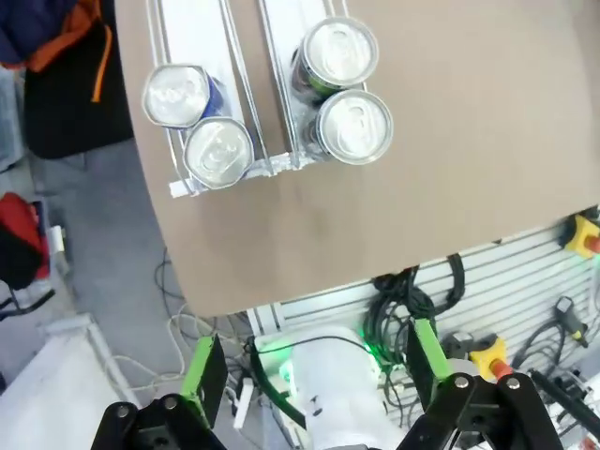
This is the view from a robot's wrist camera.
**Question:** I want to know how far the surface at (264, 155) is from the camera. Report lengths in centimeters. Tell me briefly.
**Answer:** 37.1 cm.

**Question:** Please estimate how far the surface at (307, 305) lies from the surface at (481, 135). Report lengths in centimeters. Tell me briefly.
**Answer:** Estimated: 38.6 cm.

**Question:** the depth at the surface at (305, 68) in centimeters? Answer in a sentence.
**Answer:** It's about 23.2 cm away.

**Question:** How far apart, point to point, are the surface at (264, 155) and the surface at (305, 68) in centimeters? Answer in a sentence.
**Answer:** I'd say 14.9 cm.

**Question:** Camera-to-surface at (262, 34) range in centimeters? Tell me briefly.
**Answer:** Depth: 33.4 cm.

**Question:** Quick one: depth of the surface at (271, 217) in centimeters? Tell me briefly.
**Answer:** 39.6 cm.

**Question:** Find the distance between the surface at (543, 285) and the surface at (262, 34). Report lengths in centimeters. Tell me briefly.
**Answer:** roughly 74.0 cm

